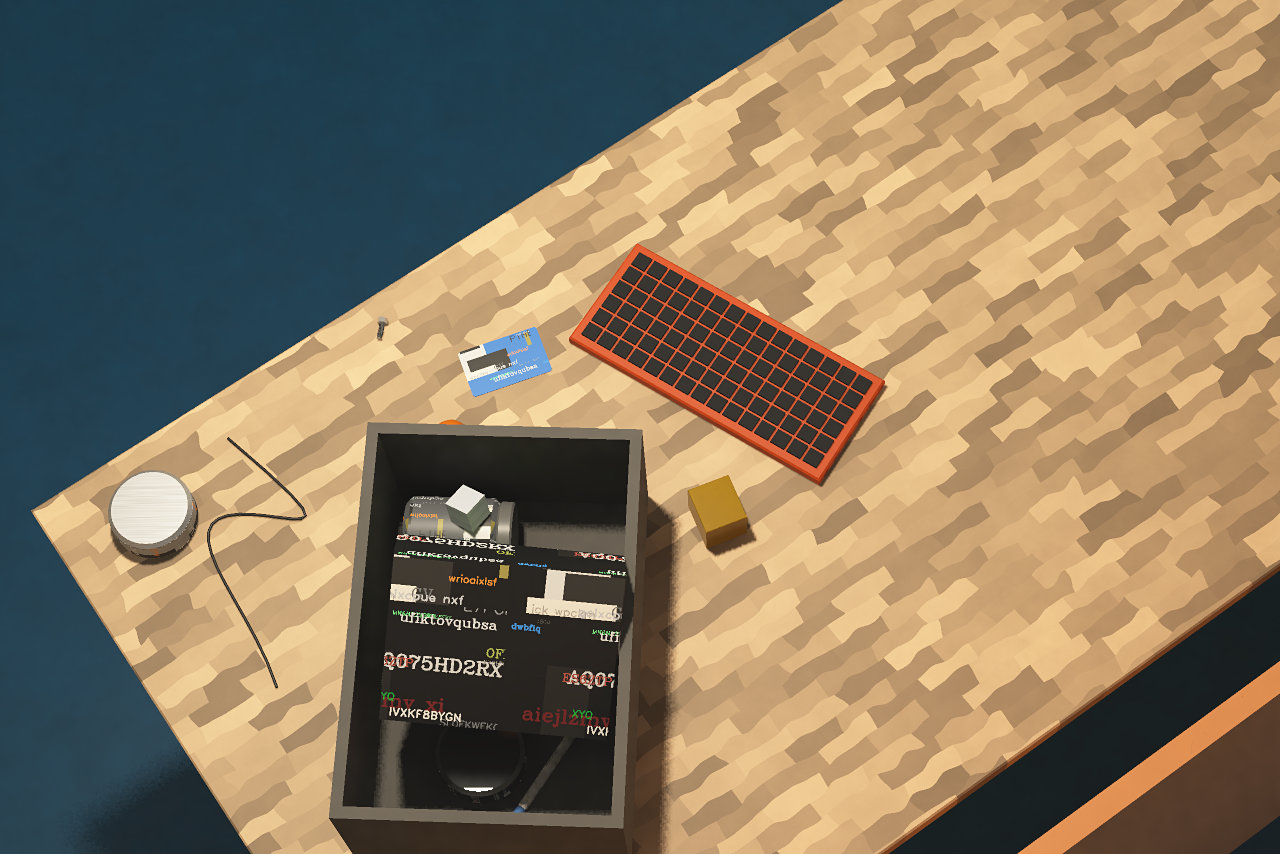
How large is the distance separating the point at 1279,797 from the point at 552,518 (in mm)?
1009

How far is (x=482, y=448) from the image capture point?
7.268 feet

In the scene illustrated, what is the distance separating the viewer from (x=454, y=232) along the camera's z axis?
341.3 centimetres

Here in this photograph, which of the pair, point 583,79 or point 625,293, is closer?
point 625,293

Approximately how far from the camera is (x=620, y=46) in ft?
11.575

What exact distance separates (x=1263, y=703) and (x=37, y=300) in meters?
2.122

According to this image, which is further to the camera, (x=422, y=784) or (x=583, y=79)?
(x=583, y=79)

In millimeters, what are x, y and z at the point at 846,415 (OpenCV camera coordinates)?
(209, -12, 2348)

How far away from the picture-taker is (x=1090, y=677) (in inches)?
88.52

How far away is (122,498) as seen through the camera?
2321 millimetres

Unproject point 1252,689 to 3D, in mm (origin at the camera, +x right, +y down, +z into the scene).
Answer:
(482, 206, 1828)

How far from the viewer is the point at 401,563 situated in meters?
2.065

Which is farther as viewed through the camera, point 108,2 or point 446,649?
point 108,2

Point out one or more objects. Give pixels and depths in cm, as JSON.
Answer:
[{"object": "can", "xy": [153, 514], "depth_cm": 231.3}, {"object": "card", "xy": [504, 361], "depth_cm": 240.3}]

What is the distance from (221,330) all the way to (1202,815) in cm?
166.4

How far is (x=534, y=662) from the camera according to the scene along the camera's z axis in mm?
2094

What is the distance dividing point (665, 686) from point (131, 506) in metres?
0.562

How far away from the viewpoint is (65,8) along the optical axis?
3592 mm
